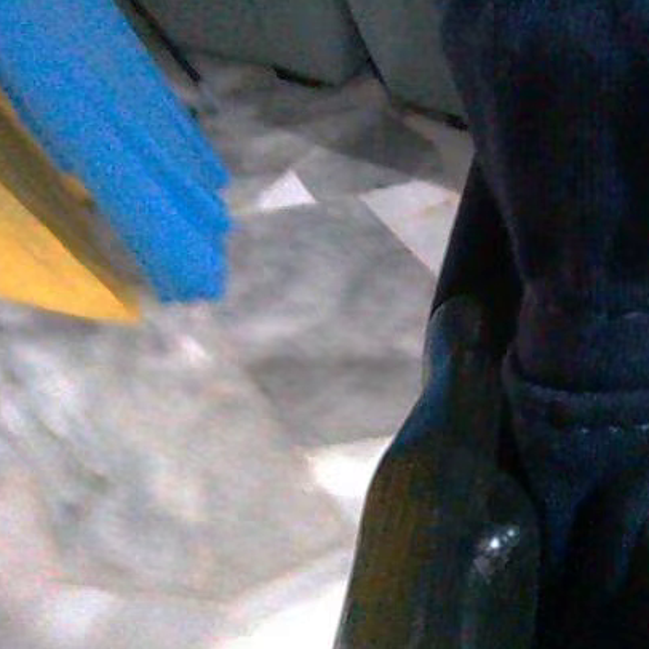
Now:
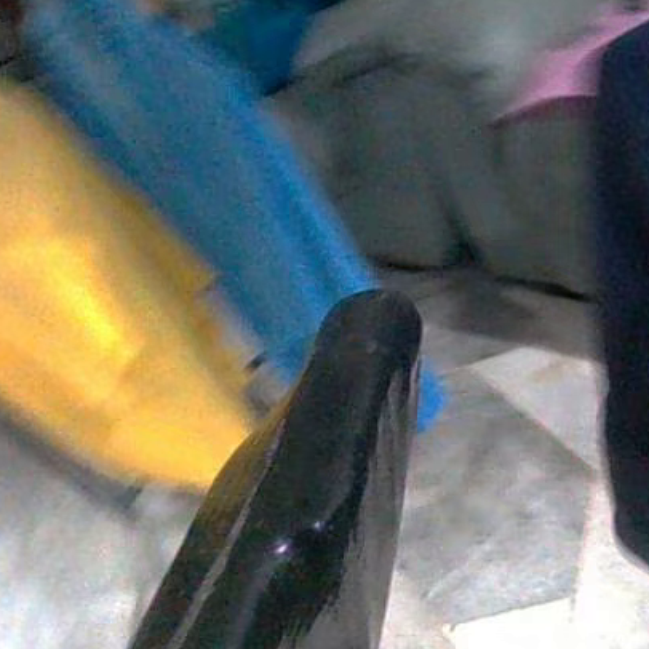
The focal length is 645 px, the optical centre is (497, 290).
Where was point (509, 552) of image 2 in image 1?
[372, 384]
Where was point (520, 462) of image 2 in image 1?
[396, 299]
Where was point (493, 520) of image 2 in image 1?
[361, 353]
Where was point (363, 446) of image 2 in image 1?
on the gripper
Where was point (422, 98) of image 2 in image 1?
out of view
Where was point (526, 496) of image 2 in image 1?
[399, 332]
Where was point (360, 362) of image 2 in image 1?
on the gripper
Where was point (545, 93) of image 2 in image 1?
out of view
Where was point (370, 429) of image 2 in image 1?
on the gripper
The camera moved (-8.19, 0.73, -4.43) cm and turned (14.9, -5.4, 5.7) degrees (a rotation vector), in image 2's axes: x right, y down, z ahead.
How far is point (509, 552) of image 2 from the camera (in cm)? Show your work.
Match in image 1: (372, 384)
Lens distortion: small
Without the rotation = (372, 384) rotated by (-14.9, 5.4, -5.7) degrees = (446, 574)
Shift in x = 446 - 509 = -63 px
Pixels from centre = 446 - 497 = -51 px
Depth = (focal length * move right - pixels from centre * move ahead) / shift = (645 * (-8.19) - (-51) * (-4.43)) / (-63) = (-5282.55 - 225.93) / (-63) = -5508.48 / (-63) = 87.4 cm
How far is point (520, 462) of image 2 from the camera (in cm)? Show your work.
Match in image 1: (396, 299)
Lens distortion: small
Without the rotation = (396, 299) rotated by (-14.9, 5.4, -5.7) degrees = (465, 478)
Shift in x = 465 - 520 = -55 px
Pixels from centre = 465 - 497 = -32 px
Depth = (focal length * move right - pixels from centre * move ahead) / shift = (645 * (-8.19) - (-32) * (-4.43)) / (-55) = (-5282.55 - 141.76) / (-55) = -5424.31 / (-55) = 98.6 cm
